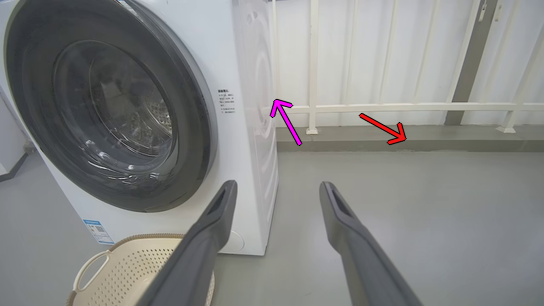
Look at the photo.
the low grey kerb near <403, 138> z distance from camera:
1067 mm
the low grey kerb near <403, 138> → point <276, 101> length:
698 mm
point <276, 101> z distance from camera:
1170 mm
